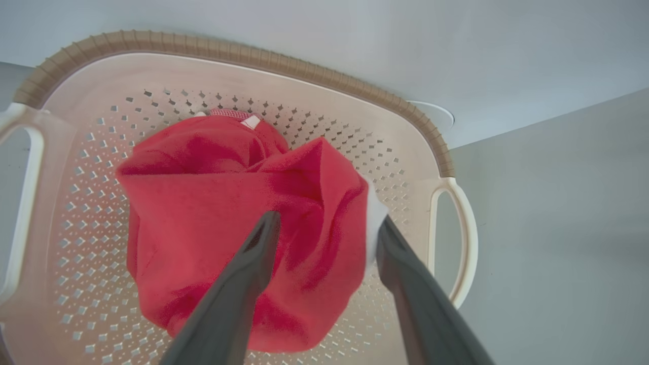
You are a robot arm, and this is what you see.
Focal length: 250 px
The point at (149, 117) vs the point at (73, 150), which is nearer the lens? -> The point at (73, 150)
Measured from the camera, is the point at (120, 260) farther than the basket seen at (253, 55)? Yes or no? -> Yes
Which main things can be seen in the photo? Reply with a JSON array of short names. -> ["laundry basket", "red cloth", "gripper fingers"]
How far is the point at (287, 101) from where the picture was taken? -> About 209mm
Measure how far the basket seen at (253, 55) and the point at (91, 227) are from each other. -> About 183mm
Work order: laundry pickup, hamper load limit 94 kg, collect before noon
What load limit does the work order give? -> 94 kg
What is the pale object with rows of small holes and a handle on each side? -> It is a plastic laundry basket.
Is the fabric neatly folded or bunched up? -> The fabric is loosely bunched up.
